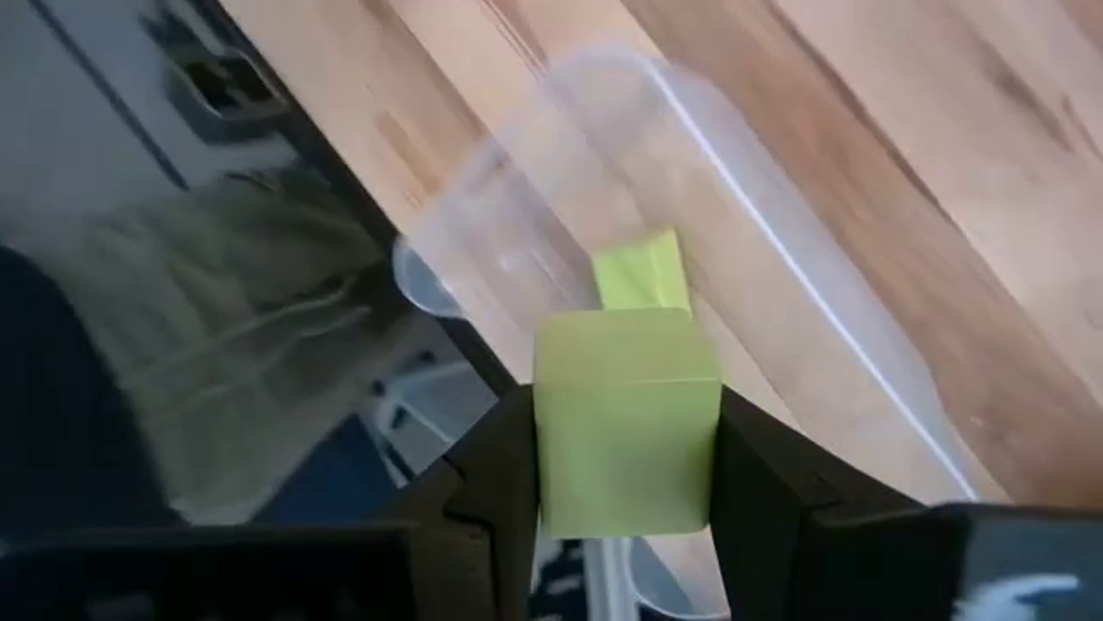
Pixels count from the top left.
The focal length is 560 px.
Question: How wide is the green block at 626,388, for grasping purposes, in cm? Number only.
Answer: 2.8

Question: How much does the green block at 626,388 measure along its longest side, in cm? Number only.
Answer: 4.0

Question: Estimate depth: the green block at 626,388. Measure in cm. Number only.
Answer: 8.5

